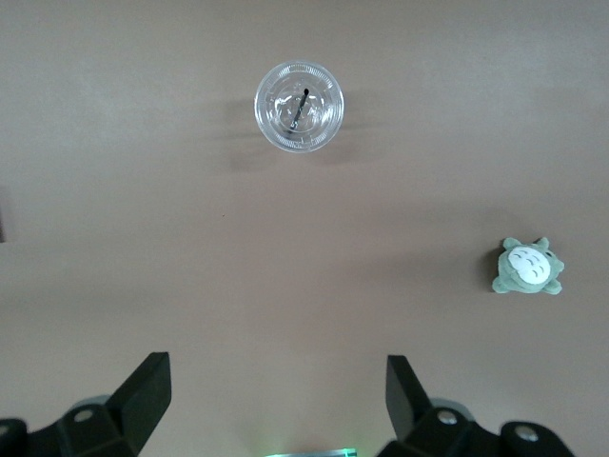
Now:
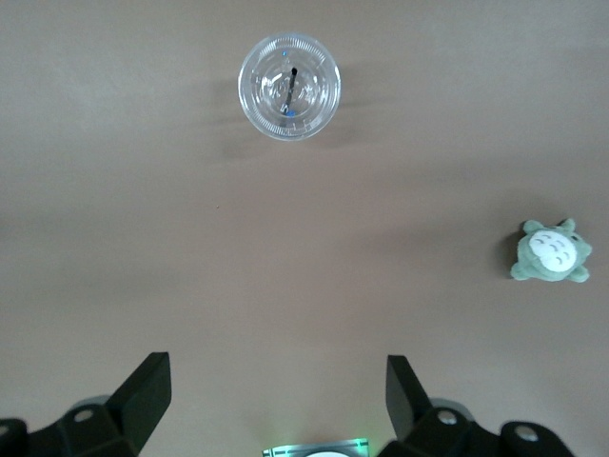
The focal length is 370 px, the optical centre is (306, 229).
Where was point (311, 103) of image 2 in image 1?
[317, 121]
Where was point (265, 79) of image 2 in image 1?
[278, 98]
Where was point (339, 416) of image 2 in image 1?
[329, 425]
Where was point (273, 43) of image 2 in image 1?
[287, 68]
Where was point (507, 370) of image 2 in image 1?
[490, 381]
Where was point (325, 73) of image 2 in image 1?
[331, 96]
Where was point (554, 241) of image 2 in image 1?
[530, 256]
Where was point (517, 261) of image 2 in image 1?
[497, 275]
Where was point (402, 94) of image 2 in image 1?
[396, 120]
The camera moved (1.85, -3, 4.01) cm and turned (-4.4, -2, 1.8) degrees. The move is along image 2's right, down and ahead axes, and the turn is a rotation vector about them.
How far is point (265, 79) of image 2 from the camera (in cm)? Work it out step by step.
In image 1: (278, 98)
Lens distortion: small
With the camera's turn undone = (278, 98) rotated by (4.4, 2, -1.8) degrees = (286, 66)
Shift in x = 286 - 265 = 21 px
Pixels from centre = 286 - 306 = -20 px
Depth = (focal length × move right - pixels from centre × move ahead) / shift = (370 × 1.85 - (-20) × 4.01) / 21 = (684.5 - (-80.2)) / 21 = 764.7 / 21 = 36.4 cm
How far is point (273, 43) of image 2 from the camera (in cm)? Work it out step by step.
In image 1: (287, 68)
Lens distortion: small
With the camera's turn undone = (287, 68) rotated by (4.4, 2, -1.8) degrees = (294, 34)
Shift in x = 294 - 273 = 21 px
Pixels from centre = 294 - 306 = -12 px
Depth = (focal length × move right - pixels from centre × move ahead) / shift = (370 × 1.85 - (-12) × 4.01) / 21 = (684.5 - (-48.12)) / 21 = 732.62 / 21 = 34.9 cm
